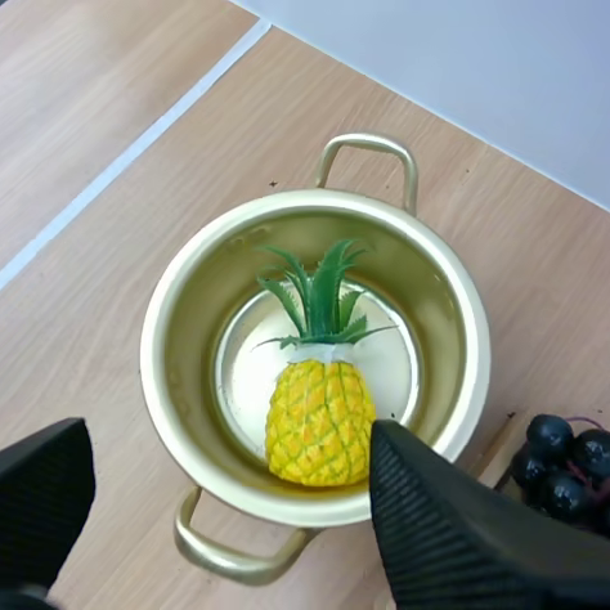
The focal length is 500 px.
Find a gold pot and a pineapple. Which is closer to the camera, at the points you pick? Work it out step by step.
Gold pot: pixel (207, 372), depth ≈ 28.9 cm
Pineapple: pixel (322, 416), depth ≈ 23.5 cm
Compare the depths: 23.5 < 28.9
Answer: pineapple
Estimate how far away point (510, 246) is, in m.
0.32
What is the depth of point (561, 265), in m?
0.31
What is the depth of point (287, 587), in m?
0.26
